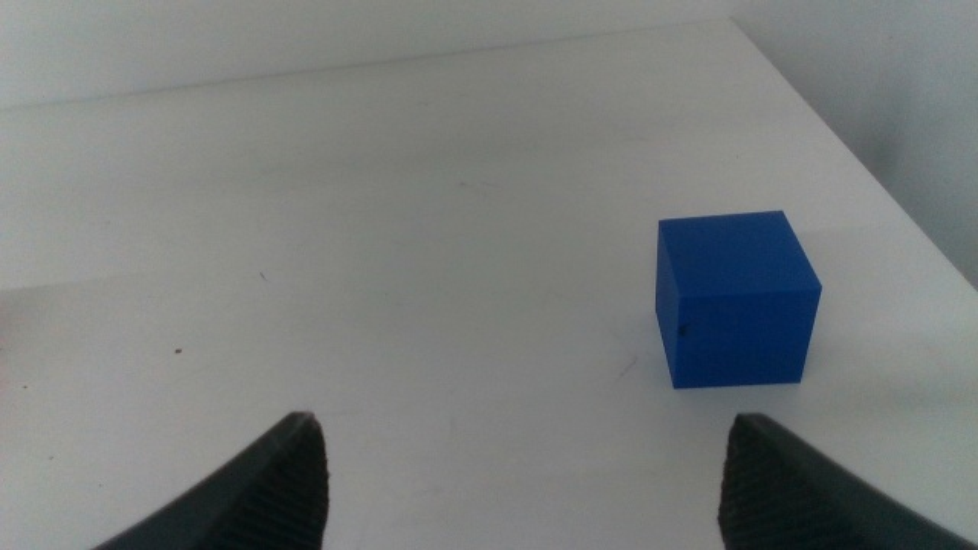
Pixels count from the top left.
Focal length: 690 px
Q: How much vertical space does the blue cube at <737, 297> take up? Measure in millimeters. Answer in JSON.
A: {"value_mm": 51}
